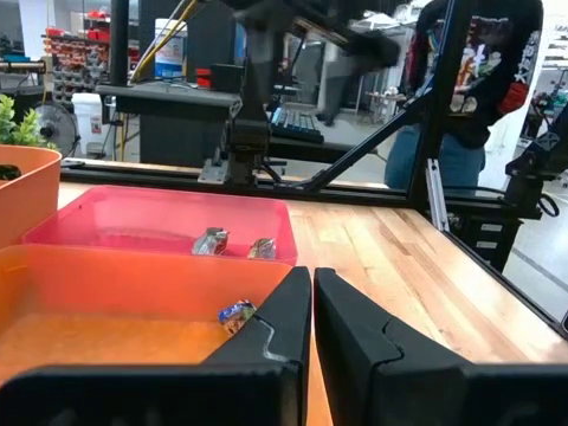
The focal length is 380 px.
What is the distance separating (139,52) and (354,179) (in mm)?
908

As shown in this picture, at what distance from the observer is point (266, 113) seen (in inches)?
27.80

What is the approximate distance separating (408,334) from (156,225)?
1.615 ft

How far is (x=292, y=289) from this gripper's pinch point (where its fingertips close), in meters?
0.022

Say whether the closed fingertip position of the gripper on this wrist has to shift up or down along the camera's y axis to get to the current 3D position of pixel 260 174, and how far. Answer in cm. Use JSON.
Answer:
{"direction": "up", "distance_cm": 9.8}

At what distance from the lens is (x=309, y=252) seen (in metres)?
0.542

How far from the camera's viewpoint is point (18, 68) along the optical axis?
10.242 feet

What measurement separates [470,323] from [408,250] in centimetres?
17.1

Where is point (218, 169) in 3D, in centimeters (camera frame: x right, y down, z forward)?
(-13.6, -8.9, 79.2)

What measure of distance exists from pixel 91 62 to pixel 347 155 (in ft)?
11.719

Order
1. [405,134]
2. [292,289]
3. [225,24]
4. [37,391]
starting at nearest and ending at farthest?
[37,391], [292,289], [405,134], [225,24]

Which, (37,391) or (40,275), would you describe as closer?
(37,391)

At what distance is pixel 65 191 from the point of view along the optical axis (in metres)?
0.642

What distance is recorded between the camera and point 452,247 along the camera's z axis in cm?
60.2

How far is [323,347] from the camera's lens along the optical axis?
8.8cm

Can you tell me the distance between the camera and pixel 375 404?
0.058 meters

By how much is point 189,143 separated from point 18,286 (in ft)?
6.888

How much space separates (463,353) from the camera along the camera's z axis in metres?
0.374

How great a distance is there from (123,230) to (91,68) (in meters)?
3.631

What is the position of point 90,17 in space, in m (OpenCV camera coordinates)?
(-1.948, -1.971, 3.799)

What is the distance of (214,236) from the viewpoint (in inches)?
18.54

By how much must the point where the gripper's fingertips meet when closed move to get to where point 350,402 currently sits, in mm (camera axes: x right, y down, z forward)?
(4, 15, -40)

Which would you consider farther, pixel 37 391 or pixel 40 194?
pixel 40 194

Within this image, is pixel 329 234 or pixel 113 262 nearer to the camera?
pixel 113 262

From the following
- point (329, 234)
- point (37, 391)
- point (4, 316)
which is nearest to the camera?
point (37, 391)

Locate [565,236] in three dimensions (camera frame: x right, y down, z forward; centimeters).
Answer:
(199.1, 16.3, 272.5)

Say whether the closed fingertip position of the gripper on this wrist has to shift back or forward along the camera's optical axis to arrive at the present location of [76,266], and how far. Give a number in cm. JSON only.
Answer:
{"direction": "forward", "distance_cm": 22.8}
